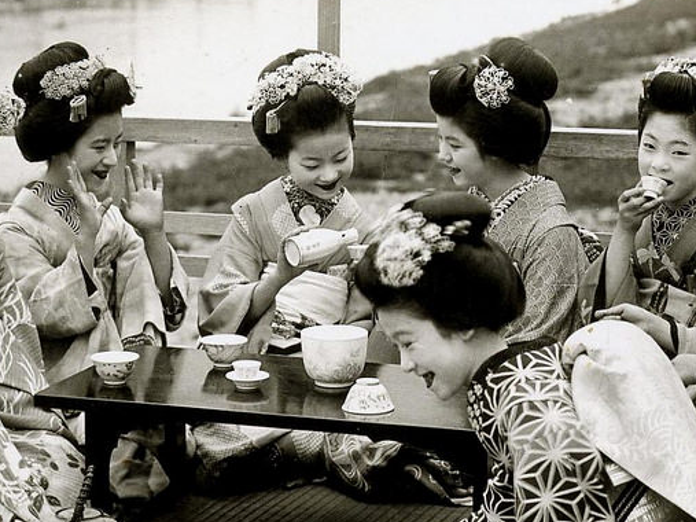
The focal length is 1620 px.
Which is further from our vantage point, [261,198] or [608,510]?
[261,198]

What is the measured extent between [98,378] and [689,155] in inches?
79.5

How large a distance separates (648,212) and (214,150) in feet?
24.8

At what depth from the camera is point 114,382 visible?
4661 millimetres

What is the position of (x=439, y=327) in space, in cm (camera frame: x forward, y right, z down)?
(368, 21, 15)

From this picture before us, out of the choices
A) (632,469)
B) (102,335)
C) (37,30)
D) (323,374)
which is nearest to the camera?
(632,469)

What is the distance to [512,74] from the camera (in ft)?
17.5

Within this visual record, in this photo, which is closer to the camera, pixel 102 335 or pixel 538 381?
pixel 538 381

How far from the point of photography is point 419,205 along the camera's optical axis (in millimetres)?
3687

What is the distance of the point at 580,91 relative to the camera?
1163cm

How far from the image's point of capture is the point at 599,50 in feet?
37.9

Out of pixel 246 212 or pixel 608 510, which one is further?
pixel 246 212

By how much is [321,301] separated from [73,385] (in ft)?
3.60

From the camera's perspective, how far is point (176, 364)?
4.94m

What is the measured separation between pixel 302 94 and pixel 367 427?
1.66 meters

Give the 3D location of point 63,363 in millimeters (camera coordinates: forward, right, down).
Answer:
(5367, -945, 340)

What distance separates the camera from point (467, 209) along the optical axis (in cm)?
364

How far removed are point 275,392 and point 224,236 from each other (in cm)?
121

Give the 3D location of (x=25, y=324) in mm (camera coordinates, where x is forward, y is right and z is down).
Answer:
(5108, -1021, 202)

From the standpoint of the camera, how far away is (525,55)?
5.34 m

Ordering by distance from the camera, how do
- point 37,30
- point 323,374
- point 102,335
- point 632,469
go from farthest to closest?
point 37,30 → point 102,335 → point 323,374 → point 632,469

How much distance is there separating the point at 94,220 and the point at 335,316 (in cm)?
88

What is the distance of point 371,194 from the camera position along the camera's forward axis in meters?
12.3
